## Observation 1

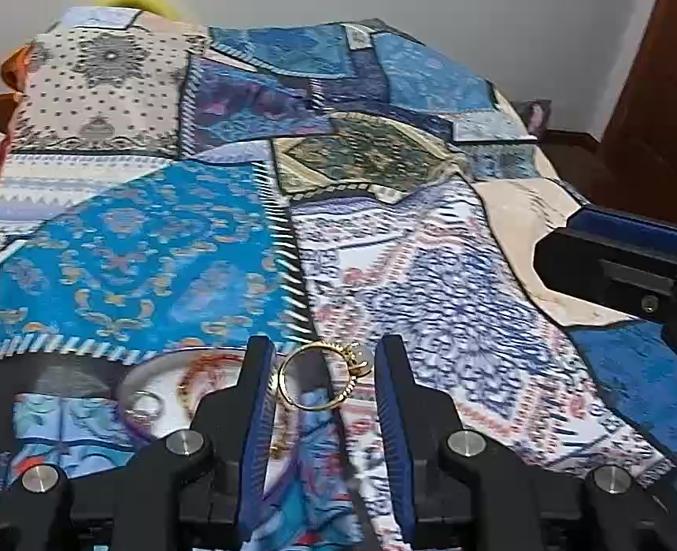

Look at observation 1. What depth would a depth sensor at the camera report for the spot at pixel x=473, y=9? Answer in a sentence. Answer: That's 1.519 m.
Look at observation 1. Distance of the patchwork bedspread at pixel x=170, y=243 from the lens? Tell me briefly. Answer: Roughly 0.344 m from the viewpoint.
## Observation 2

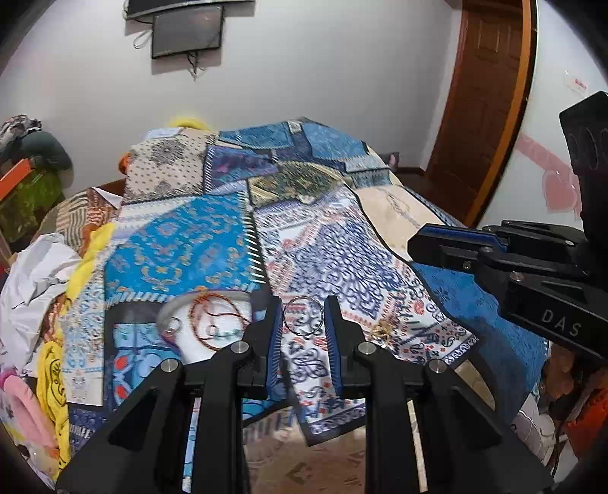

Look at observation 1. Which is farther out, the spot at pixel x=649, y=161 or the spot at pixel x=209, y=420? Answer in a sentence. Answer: I think the spot at pixel x=649, y=161.
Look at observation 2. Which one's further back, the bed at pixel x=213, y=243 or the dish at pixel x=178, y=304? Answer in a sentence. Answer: The bed is more distant.
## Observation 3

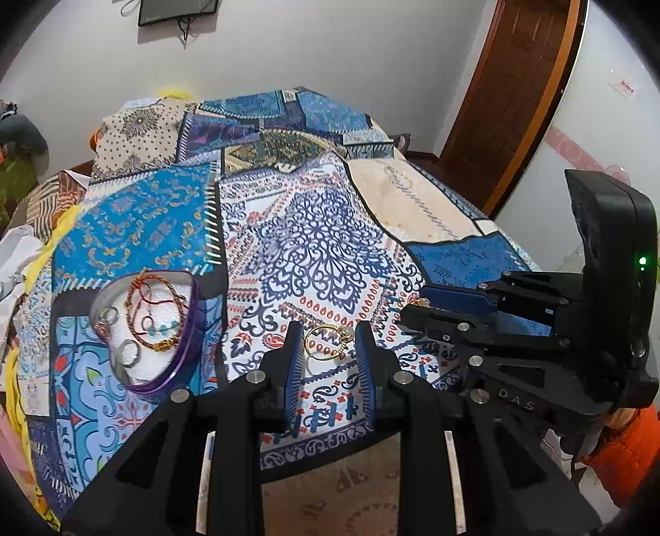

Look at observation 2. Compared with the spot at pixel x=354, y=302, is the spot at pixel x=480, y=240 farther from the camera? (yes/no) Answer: no
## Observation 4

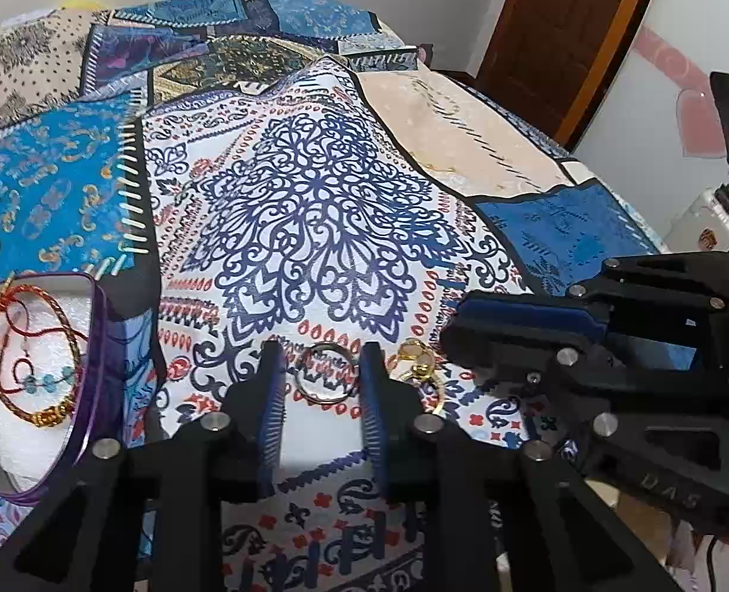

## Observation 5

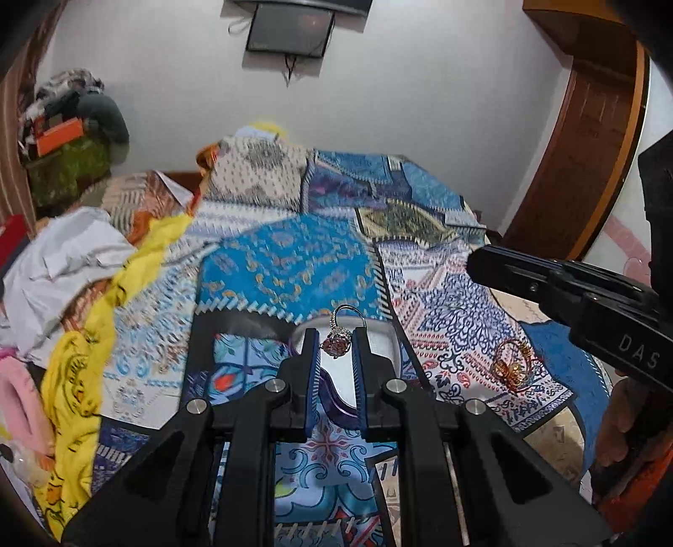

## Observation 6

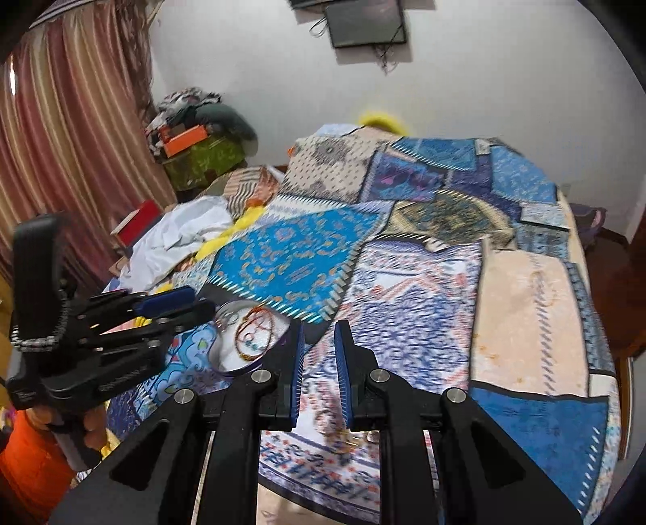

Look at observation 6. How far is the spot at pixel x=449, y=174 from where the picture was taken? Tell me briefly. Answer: 0.558 m or so.
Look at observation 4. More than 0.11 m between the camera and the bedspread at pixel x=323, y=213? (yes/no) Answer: yes
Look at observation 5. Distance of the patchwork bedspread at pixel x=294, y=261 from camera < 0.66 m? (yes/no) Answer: yes
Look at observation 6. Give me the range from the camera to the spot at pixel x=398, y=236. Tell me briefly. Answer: Depth: 0.346 m.
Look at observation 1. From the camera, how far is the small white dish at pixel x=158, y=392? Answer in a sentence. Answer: It's roughly 0.248 m from the lens.
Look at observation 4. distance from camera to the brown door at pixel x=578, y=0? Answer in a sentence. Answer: The depth is 1.048 m.
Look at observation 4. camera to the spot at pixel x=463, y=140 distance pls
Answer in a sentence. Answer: The camera is 0.269 m from the spot at pixel x=463, y=140.
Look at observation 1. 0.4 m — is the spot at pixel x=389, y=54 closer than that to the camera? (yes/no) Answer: no
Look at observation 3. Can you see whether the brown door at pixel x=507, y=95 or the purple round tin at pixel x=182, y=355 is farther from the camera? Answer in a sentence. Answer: It's the brown door.
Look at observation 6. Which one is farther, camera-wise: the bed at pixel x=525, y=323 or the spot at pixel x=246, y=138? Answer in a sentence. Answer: That would be the spot at pixel x=246, y=138.
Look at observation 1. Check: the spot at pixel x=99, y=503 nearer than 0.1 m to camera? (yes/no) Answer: yes
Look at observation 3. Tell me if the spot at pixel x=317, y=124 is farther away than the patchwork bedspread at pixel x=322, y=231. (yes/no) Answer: yes
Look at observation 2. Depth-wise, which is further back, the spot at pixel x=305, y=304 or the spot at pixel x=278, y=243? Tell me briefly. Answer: Farther: the spot at pixel x=278, y=243
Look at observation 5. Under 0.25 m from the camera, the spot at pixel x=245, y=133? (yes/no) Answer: no
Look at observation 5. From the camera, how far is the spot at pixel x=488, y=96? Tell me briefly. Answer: 1.222 m from the camera.
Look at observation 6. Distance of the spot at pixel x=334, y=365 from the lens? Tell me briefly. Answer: Approximately 0.203 m.
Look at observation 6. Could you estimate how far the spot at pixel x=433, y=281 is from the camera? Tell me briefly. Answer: Roughly 0.239 m from the viewpoint.
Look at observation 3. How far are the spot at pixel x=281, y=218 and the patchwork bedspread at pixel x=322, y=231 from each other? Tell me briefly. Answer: Roughly 0.053 m.
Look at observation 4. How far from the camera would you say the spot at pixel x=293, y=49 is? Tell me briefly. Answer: Somewhere near 0.378 m.
